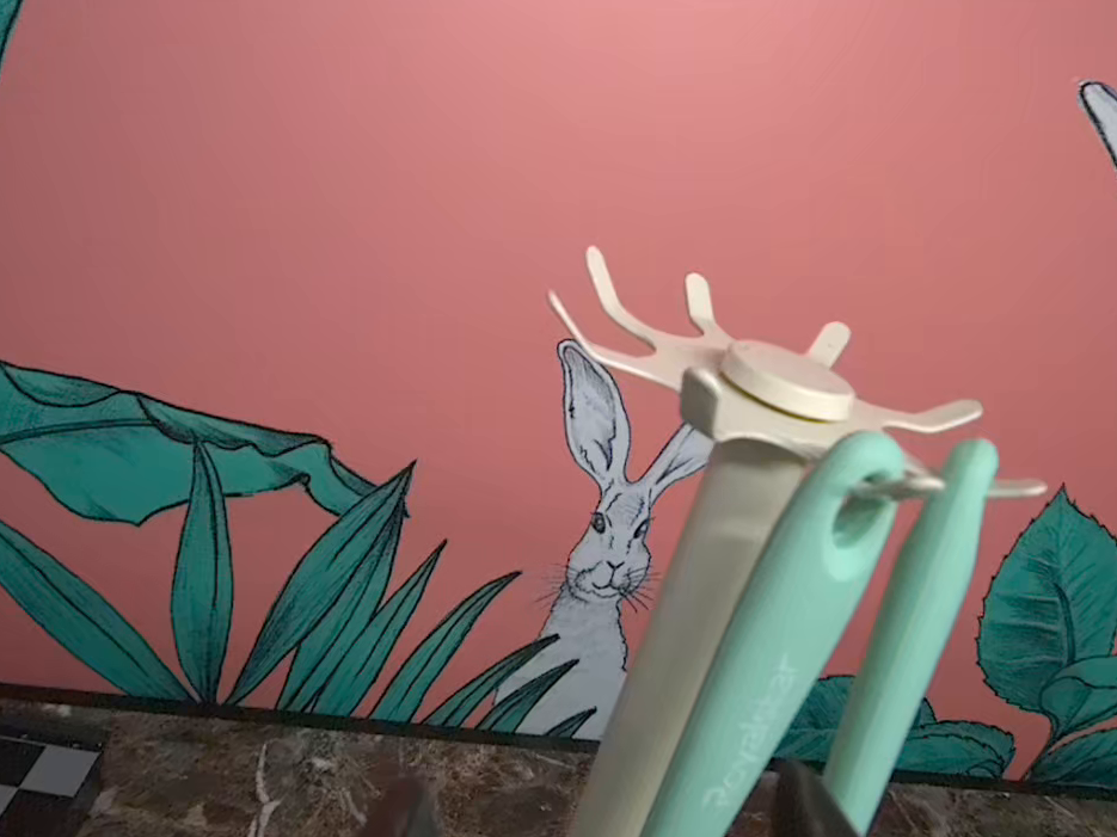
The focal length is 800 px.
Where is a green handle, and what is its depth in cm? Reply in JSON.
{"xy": [812, 572], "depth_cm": 13.1}
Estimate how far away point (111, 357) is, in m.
0.487
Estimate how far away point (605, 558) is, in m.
0.614
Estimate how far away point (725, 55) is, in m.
0.510
